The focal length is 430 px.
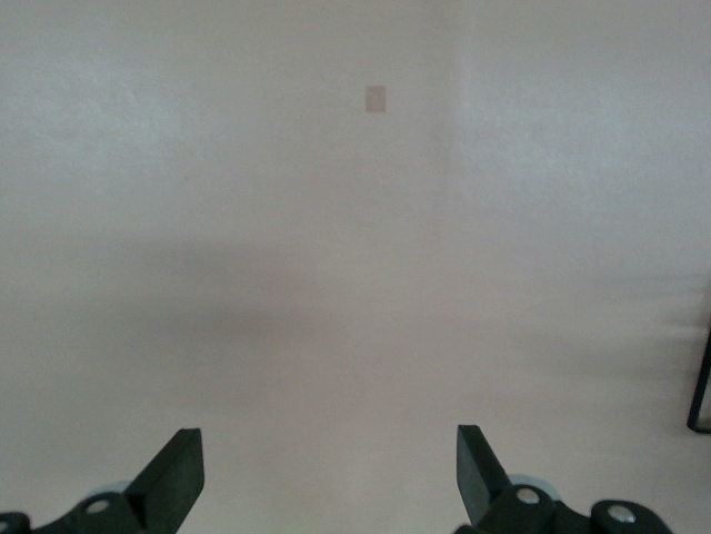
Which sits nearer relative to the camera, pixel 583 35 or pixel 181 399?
pixel 583 35

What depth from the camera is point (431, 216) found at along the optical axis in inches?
20.94

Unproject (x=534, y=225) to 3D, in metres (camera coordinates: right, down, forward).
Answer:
(0.217, -0.057, 0.530)

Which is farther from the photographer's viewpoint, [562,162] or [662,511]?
[662,511]

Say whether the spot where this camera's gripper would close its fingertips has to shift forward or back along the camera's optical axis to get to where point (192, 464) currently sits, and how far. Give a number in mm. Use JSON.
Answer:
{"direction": "back", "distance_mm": 22}

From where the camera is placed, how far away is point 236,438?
600 mm

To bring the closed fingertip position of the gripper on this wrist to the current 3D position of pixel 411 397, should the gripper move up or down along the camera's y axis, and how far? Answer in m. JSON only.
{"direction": "down", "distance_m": 0.107}

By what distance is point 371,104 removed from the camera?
1.665ft

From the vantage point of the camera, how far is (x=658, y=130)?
504 mm

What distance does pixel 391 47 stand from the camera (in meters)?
0.49

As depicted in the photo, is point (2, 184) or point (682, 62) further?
point (2, 184)

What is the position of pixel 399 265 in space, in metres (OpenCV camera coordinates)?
(0.051, -0.008, 0.545)

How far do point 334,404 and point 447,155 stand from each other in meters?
0.35

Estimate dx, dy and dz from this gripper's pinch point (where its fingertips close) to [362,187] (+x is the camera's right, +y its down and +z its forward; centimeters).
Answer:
(1.5, -16.5, 36.3)

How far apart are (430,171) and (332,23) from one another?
0.20m

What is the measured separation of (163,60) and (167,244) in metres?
0.22

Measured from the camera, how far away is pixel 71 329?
1.885 ft

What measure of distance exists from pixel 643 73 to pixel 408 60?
10.70 inches

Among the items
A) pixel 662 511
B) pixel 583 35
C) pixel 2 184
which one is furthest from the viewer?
pixel 662 511

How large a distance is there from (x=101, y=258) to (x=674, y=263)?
2.394 feet

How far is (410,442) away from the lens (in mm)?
593

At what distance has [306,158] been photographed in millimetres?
522

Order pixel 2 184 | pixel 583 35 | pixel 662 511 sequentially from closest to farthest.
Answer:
pixel 583 35 → pixel 2 184 → pixel 662 511

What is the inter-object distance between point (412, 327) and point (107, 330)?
408mm

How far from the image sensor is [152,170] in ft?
1.74

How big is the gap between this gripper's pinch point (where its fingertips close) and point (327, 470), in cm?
49.3

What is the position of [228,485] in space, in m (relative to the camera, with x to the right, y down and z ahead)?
(-0.188, 0.307, 0.615)
